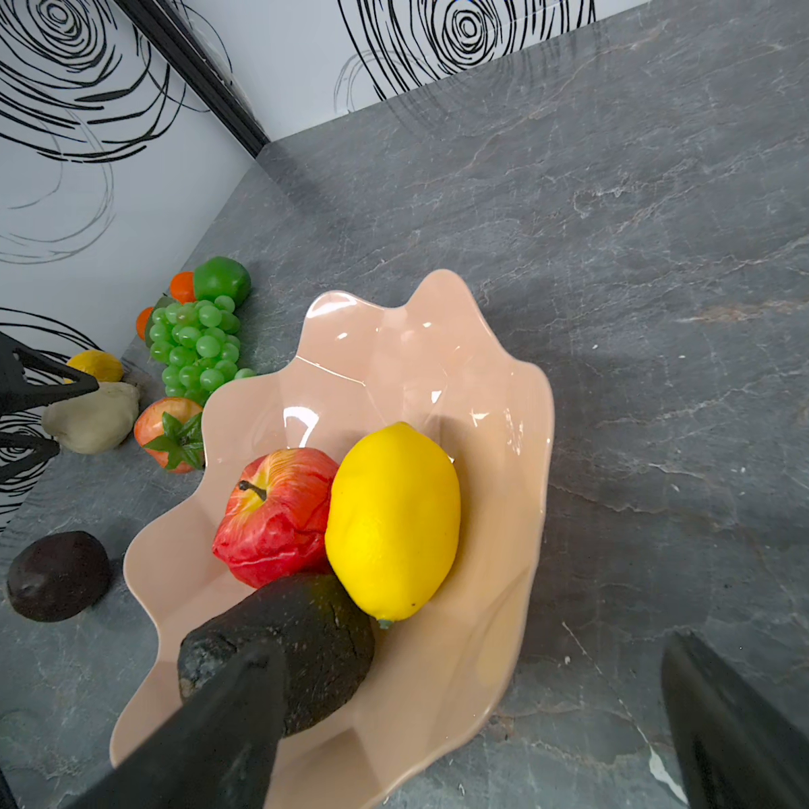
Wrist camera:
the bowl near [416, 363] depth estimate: 27.2cm
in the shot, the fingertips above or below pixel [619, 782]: above
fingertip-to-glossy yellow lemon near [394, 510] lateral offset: left: 3.1cm
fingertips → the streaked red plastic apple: 14.6cm
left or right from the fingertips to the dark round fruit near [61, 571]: left
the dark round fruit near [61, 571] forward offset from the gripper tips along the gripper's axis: 19.1cm
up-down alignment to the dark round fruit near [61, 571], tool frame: down: 17.2cm
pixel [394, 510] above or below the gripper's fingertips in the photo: above
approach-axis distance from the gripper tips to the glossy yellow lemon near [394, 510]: 9.0cm
